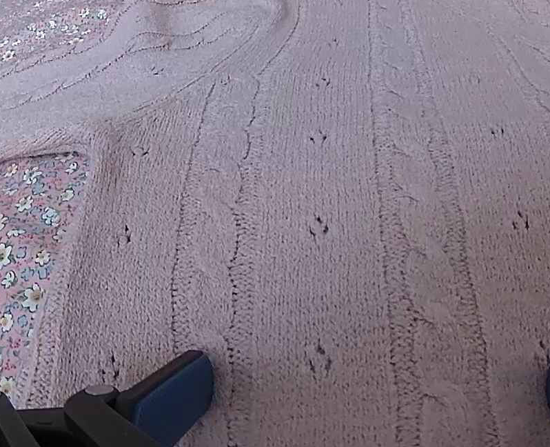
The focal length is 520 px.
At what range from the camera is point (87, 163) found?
247 millimetres

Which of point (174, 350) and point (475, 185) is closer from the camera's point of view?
point (174, 350)

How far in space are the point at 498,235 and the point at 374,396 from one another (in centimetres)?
7.4

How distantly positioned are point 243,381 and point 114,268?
7.4 cm

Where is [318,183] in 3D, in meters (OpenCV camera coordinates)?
(0.017, -0.016, 0.202)

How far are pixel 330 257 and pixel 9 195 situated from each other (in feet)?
0.573

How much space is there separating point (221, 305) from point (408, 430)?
0.074 m

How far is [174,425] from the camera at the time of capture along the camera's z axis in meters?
0.119

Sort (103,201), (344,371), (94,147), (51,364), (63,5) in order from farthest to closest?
1. (63,5)
2. (94,147)
3. (103,201)
4. (51,364)
5. (344,371)

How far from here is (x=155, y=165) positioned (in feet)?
0.757

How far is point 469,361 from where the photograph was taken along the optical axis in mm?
138

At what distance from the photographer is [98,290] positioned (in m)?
0.187

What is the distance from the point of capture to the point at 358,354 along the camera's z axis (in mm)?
148

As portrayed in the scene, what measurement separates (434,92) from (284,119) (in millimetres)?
73

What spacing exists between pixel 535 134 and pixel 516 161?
22mm

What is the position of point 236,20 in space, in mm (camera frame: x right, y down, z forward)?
(-30, -136, 332)

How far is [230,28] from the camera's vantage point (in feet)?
1.057

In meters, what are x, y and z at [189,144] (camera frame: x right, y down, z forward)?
(-0.041, -0.036, 0.237)

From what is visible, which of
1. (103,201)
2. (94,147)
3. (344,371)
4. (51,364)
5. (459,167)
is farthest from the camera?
(94,147)

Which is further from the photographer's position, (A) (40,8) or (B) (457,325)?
(A) (40,8)

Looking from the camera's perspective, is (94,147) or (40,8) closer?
(94,147)

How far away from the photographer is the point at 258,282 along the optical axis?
175 millimetres

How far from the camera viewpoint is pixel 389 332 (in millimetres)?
151
